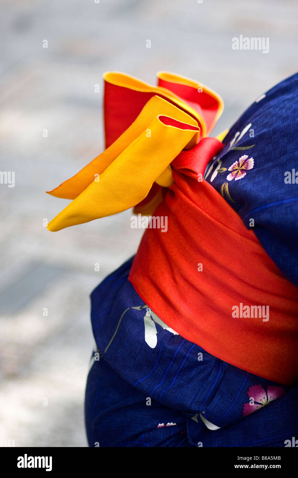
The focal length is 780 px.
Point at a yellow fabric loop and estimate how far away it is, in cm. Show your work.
Position in the image: (127, 175)
Edge pixels: (53, 231), (189, 125)
Size in the image = √((189 − 53)² + (231 − 125)²) = 172 px
Actual size ≈ 20.8 cm
Depth = focal length × actual size ÷ size in the image = 780 × 20.8 ÷ 172 = 94.3 cm
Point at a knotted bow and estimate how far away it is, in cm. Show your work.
Position in the image: (141, 147)
Edge pixels: (58, 230), (200, 85)
Size in the image = √((200 − 58)² + (230 − 85)²) = 203 px
Actual size ≈ 25.1 cm
Depth = focal length × actual size ÷ size in the image = 780 × 25.1 ÷ 203 = 96.4 cm
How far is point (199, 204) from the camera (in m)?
0.950
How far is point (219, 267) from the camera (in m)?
0.936
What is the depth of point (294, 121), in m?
0.886
